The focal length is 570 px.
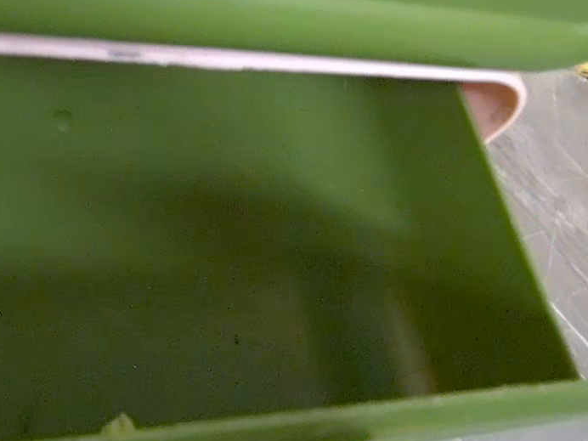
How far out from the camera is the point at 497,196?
159 millimetres

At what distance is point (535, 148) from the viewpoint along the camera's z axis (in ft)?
1.30

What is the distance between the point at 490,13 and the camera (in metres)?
0.10

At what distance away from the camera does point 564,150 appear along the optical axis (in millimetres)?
409

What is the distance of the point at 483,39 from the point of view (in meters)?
0.11

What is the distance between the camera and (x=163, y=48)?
0.276 feet

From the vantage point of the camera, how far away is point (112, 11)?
0.07 meters

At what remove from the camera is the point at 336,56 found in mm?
99
